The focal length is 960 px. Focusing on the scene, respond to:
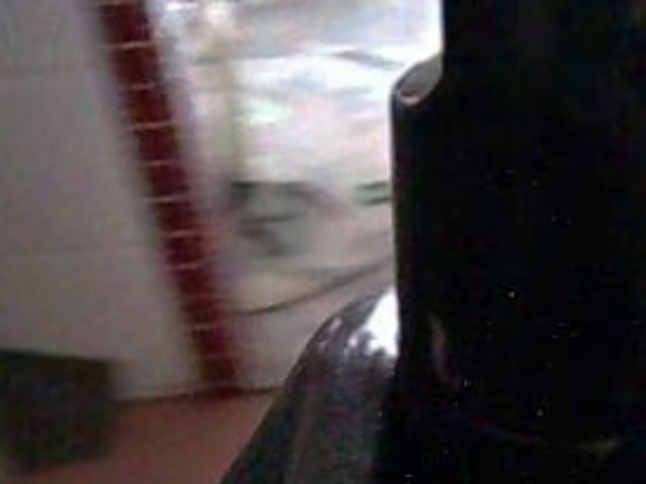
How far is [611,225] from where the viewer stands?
5.6cm

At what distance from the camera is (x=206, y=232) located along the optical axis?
3.968 feet

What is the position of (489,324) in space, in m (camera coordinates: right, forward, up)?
(0.011, 0.062, -0.005)

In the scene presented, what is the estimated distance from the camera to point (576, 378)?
2.37 inches

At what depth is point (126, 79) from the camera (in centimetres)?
110.7

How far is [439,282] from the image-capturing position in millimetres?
64

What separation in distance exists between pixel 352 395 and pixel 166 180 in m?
1.120

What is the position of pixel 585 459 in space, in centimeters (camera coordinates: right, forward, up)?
(1.7, 6.2, -1.4)

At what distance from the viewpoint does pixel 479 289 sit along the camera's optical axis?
2.41 inches

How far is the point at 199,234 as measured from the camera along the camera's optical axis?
121.1 cm

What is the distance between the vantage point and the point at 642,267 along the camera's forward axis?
0.057 metres

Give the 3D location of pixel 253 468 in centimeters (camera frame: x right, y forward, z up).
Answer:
(-0.5, 6.8, -1.6)

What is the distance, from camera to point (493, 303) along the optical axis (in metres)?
0.061
